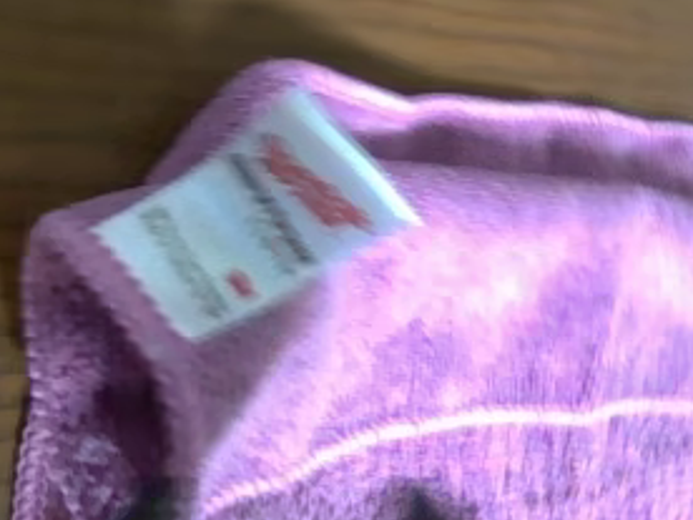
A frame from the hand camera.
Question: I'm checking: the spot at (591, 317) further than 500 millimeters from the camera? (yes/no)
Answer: no

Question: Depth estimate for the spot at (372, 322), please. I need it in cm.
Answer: approximately 15.8 centimeters

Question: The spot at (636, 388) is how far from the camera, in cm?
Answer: approximately 22.7 centimeters

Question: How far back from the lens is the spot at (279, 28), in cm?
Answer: approximately 15.2 centimeters

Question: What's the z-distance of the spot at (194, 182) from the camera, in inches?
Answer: approximately 4.2 inches

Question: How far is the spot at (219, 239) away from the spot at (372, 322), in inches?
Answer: approximately 2.3 inches

